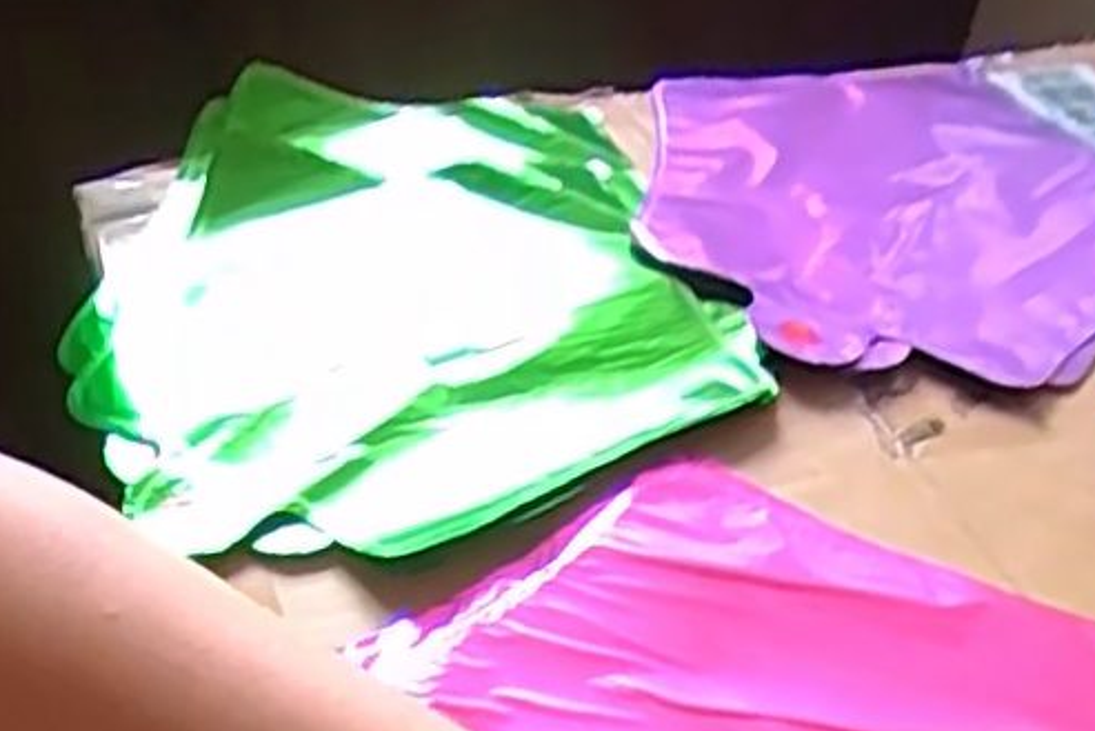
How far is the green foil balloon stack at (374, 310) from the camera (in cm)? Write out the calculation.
Edges: (59, 341), (760, 341)
Real span ≈ 26.6 cm
Span in pixels = 760 - 59 = 701 px
Focal length ≈ 1300 px
Distance = focal length × real span / span in pixels = 1300 × 26.6 / 701 = 49.3 cm
